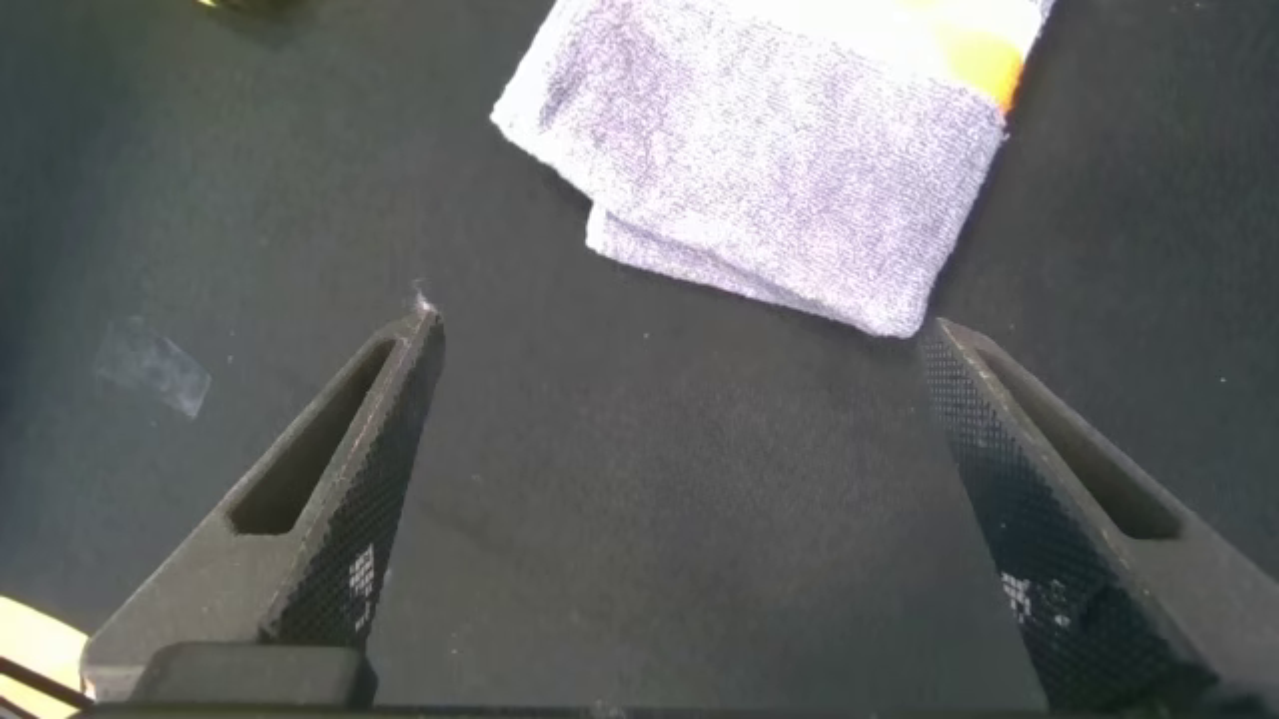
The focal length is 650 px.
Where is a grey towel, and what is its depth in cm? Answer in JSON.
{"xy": [770, 138], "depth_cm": 23.4}
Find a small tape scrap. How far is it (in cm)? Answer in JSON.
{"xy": [148, 368], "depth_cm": 31.5}
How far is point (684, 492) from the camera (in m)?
0.291
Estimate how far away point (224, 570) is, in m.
0.072
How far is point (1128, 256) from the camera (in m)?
0.265
